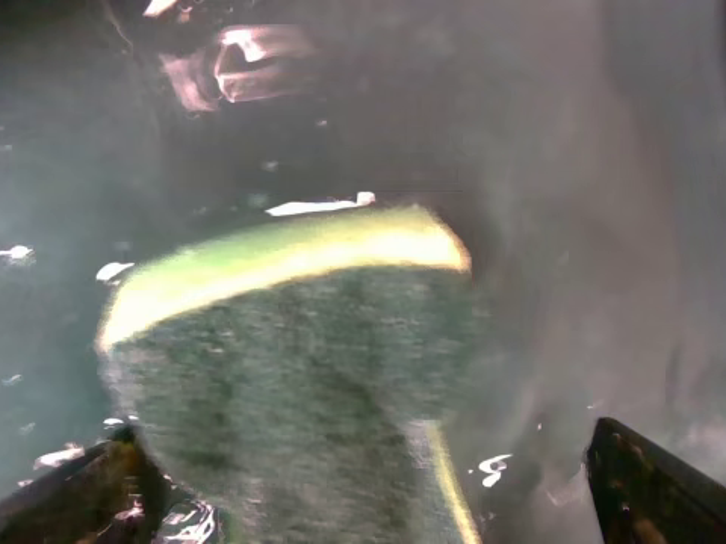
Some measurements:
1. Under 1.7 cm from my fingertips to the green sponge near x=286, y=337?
No.
